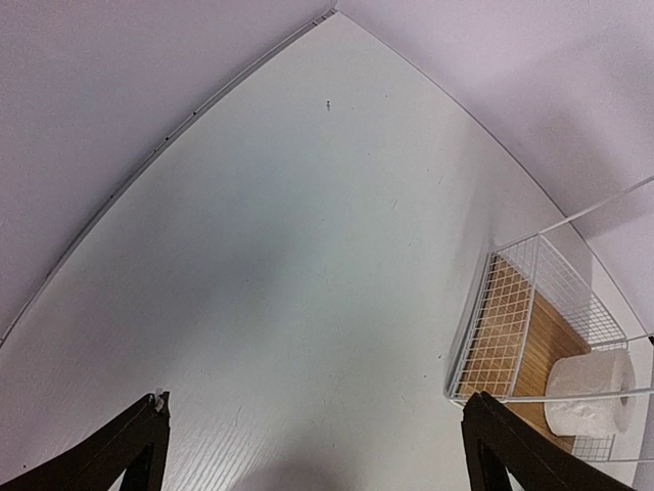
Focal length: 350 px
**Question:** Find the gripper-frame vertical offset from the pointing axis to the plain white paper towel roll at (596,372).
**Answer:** down by 7.6in

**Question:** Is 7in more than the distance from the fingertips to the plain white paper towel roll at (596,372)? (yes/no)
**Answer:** no

